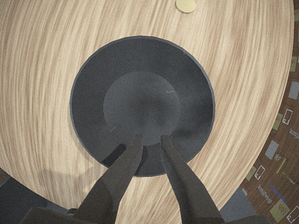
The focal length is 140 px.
Prompt: Depth of the coin at column 186, row 5 from the viewer? No need to be exact. Say it as you would aloud.
Response: Thirteen centimetres

Prompt: Which is the more distant of the plate at column 142, row 102 and the spot at column 62, row 204?
Response: The spot at column 62, row 204

Prompt: Which object, the spot at column 29, row 137 or the spot at column 75, row 22, has more distance to the camera?
Response: The spot at column 29, row 137

Prompt: Please tell me the depth of the spot at column 239, row 28 as seen from the camera. No need to be exact. Say it as you would aloud.
Response: Fourteen centimetres

